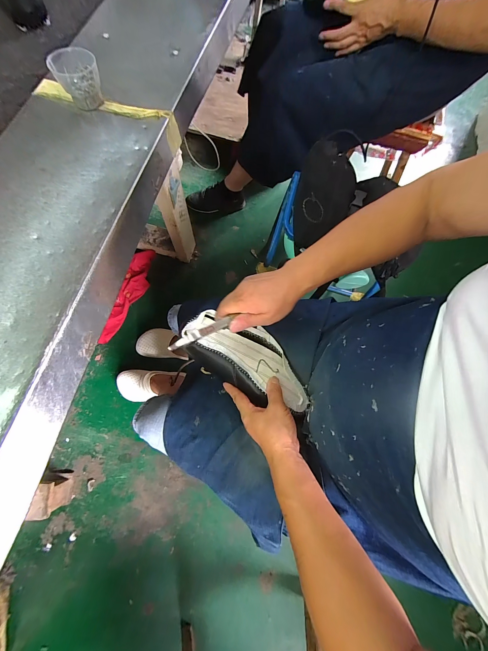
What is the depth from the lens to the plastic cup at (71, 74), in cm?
37.7
